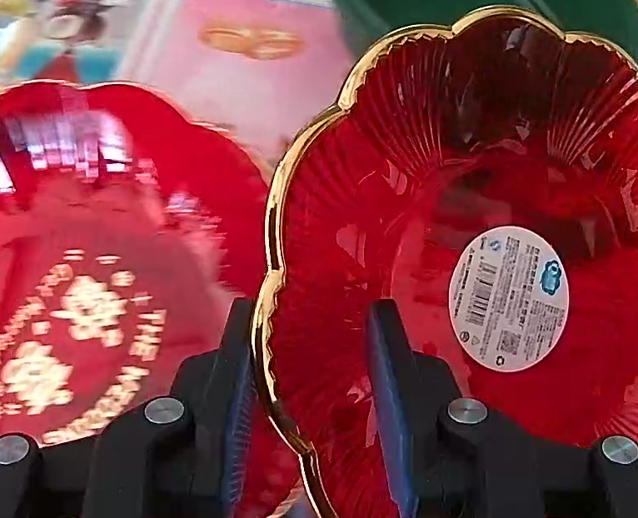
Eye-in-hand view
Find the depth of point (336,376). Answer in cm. 12.0 cm
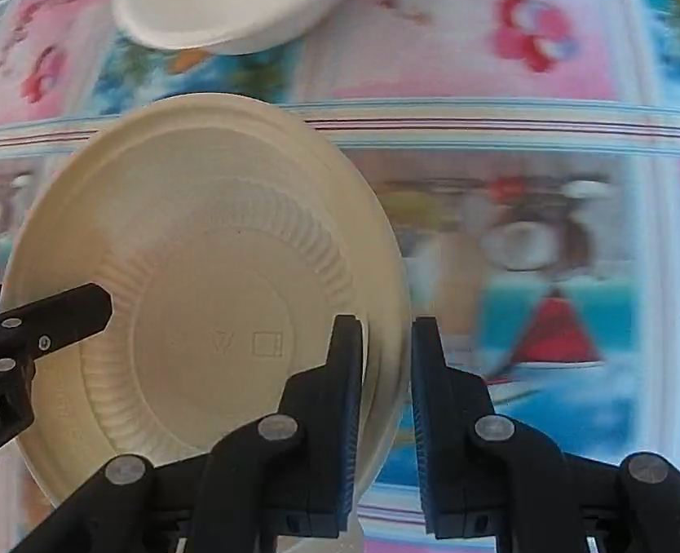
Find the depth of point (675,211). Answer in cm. 15.7 cm
